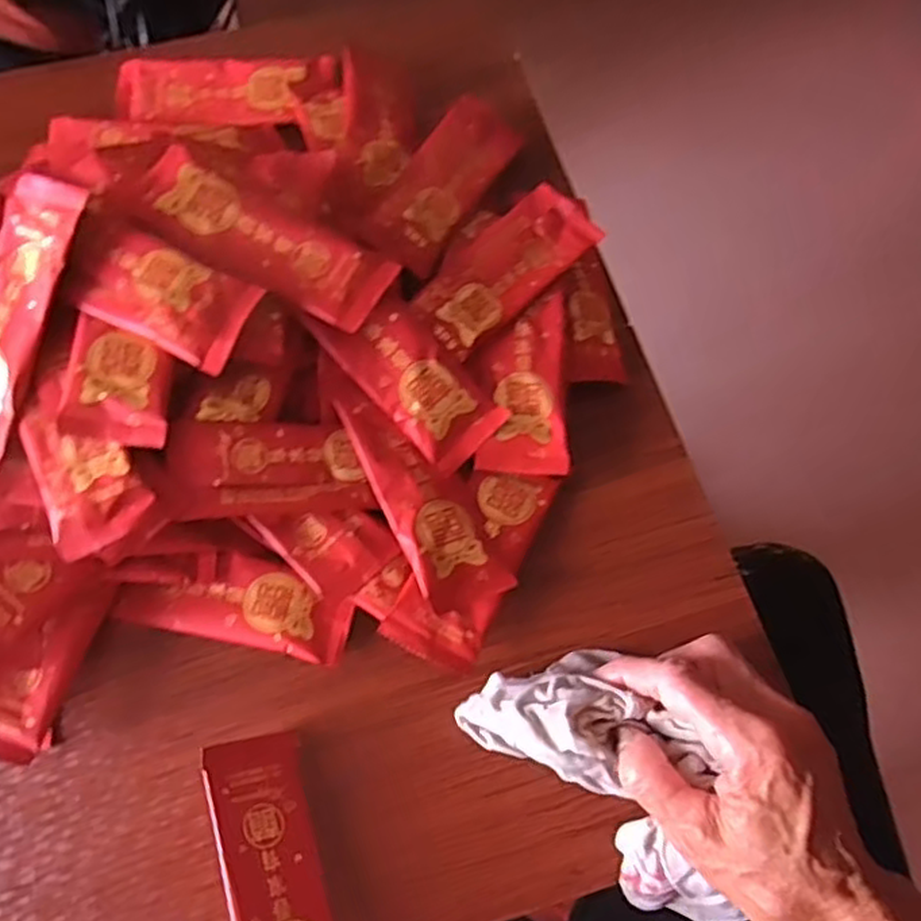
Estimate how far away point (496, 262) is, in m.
0.420
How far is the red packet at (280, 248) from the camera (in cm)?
38.6
